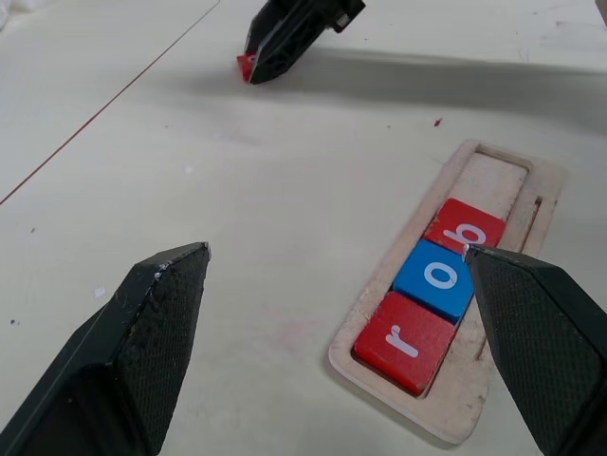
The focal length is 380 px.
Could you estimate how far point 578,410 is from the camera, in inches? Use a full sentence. The camera is separated from point 578,410 by 2.4 in.
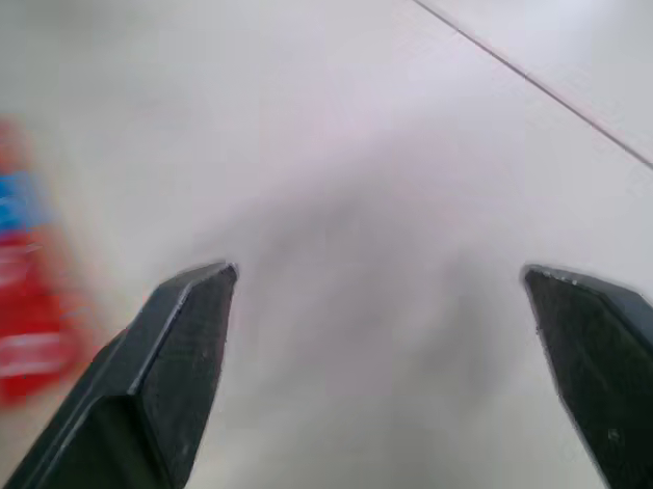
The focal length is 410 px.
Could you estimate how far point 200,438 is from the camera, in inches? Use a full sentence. The camera is separated from point 200,438 by 3.0 in.
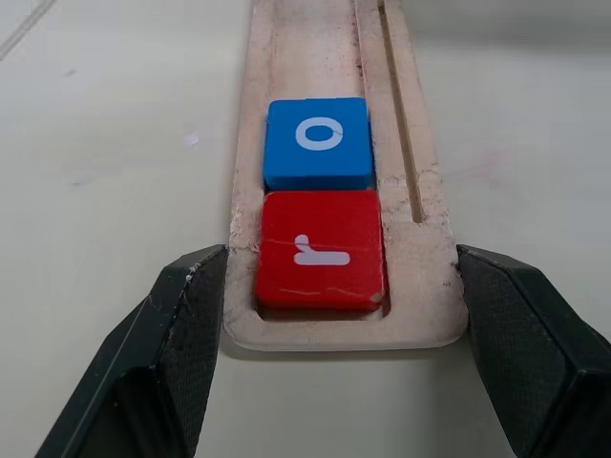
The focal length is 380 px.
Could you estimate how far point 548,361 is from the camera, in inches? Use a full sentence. The camera is separated from point 548,361 by 2.5 in.
